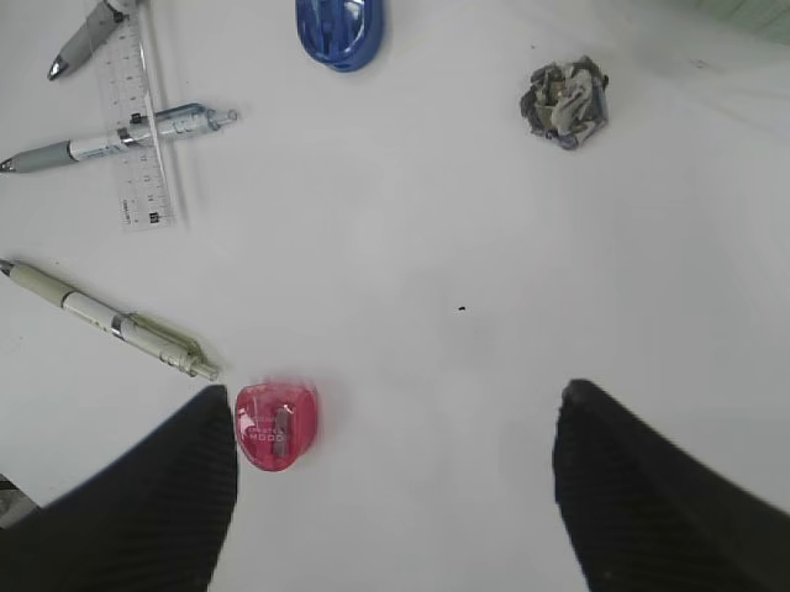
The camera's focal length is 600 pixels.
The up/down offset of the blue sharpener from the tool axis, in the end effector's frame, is 0.06 meters up.
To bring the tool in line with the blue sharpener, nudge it left.
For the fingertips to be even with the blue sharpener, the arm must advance 0.18 meters.
